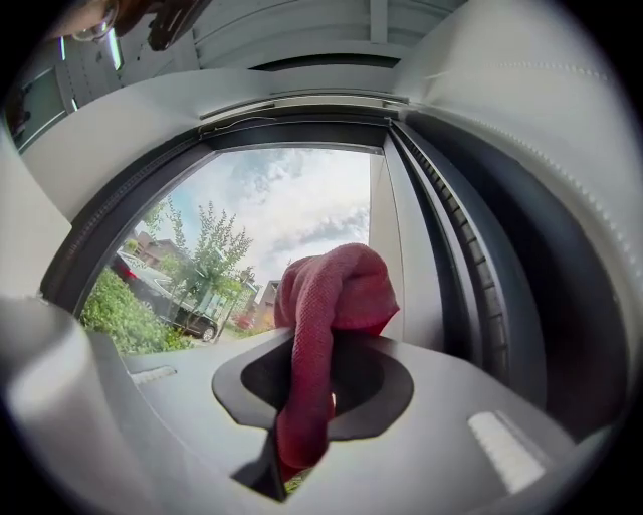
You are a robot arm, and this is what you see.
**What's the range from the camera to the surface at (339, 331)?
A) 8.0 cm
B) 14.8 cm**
A)

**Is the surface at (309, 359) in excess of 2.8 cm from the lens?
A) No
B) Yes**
B)

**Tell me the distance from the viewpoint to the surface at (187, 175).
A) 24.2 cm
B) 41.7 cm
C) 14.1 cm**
B)

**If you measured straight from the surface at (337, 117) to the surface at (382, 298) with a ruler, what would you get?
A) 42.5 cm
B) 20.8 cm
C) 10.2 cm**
A)

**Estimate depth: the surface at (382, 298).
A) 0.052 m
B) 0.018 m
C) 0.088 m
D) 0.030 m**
C)

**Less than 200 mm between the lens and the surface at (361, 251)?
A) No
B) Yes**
B)

